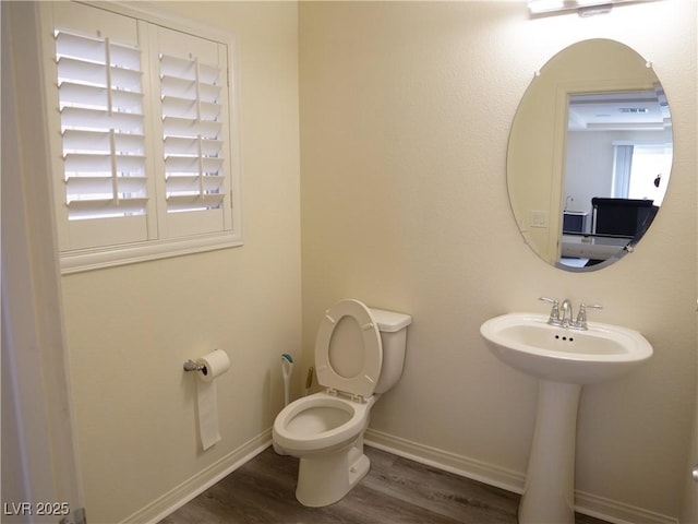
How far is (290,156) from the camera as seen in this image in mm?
2805

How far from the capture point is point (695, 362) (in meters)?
1.99

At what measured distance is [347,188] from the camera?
2734 mm

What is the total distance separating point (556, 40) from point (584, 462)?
183 cm

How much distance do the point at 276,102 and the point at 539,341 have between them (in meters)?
1.75

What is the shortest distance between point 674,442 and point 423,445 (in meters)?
1.14

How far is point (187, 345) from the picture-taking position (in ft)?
7.52

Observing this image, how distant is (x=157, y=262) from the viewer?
6.95 ft

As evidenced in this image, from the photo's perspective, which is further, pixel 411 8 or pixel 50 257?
pixel 411 8

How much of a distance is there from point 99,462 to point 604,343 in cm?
204

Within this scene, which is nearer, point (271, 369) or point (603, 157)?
point (603, 157)

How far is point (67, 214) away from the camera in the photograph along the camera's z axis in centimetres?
177

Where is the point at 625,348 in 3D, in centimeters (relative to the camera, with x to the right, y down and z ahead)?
(105, 33, 192)

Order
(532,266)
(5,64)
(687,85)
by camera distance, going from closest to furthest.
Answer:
(5,64) → (687,85) → (532,266)

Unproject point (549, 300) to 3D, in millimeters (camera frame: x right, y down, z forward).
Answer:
(879, 170, 2227)

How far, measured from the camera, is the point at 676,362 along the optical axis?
2.03m

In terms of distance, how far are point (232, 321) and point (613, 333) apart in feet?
5.63

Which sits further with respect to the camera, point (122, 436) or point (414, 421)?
point (414, 421)

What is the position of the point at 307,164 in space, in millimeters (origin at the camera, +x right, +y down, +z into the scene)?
(-237, -550, 2857)

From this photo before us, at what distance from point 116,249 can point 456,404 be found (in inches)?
68.4

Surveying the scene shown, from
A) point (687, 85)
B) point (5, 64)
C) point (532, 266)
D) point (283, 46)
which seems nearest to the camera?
point (5, 64)

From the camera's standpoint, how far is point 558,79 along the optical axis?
6.99 feet

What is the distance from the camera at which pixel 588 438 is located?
2.24 meters
